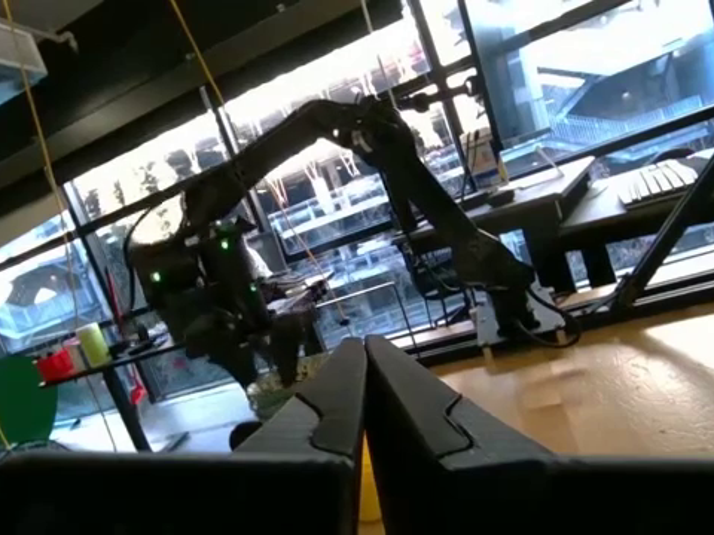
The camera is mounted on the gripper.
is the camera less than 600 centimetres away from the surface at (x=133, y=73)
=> yes
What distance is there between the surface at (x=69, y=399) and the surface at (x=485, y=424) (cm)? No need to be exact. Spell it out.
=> four hundred forty-three centimetres
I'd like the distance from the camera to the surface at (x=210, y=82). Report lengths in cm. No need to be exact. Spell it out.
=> three hundred twenty-seven centimetres
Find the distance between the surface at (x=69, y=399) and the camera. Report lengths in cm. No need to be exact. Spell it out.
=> three hundred sixty-eight centimetres
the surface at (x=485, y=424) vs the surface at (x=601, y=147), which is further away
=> the surface at (x=601, y=147)
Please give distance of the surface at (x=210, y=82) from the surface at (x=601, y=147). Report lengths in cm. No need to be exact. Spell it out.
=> two hundred fifty-six centimetres
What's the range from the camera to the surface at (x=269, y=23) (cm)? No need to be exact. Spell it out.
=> three hundred thirteen centimetres
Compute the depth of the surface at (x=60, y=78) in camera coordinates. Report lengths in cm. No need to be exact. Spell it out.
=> three hundred forty-two centimetres
